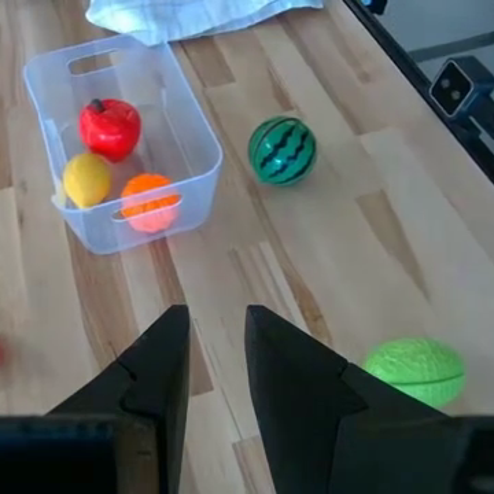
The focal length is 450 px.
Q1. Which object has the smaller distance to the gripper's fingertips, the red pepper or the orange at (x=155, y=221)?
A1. the orange

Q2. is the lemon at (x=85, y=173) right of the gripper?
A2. no

